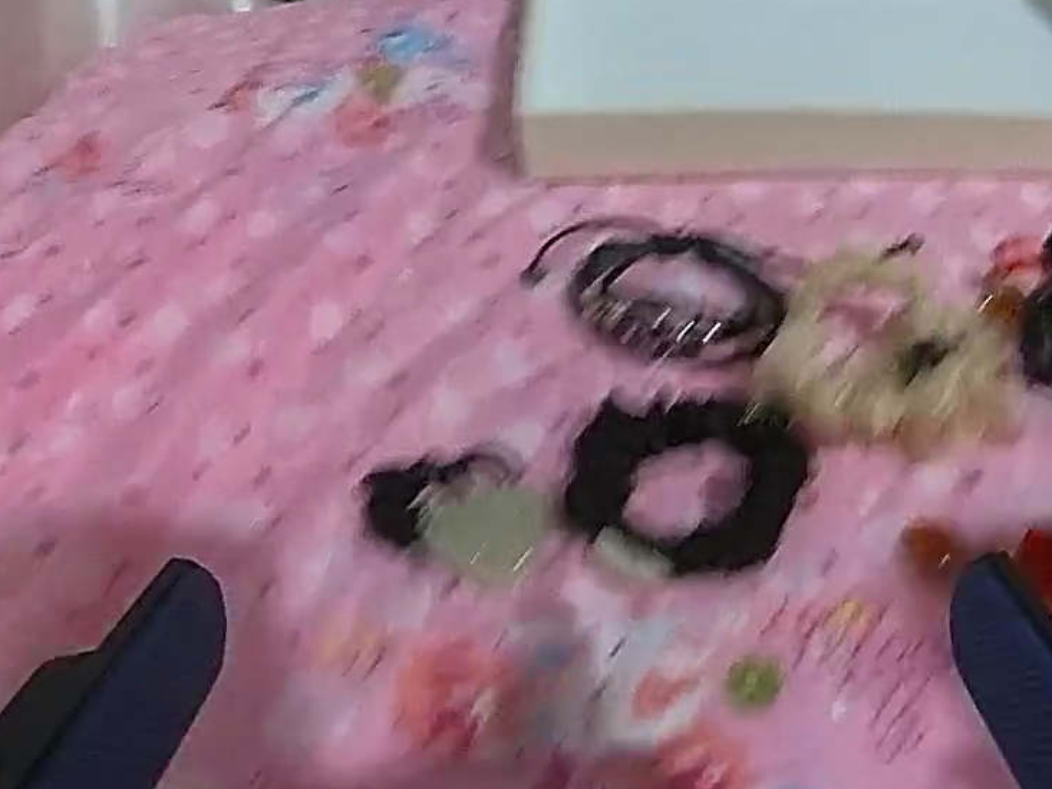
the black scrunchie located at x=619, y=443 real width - 6.4 centimetres.
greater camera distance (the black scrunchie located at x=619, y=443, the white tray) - The white tray.
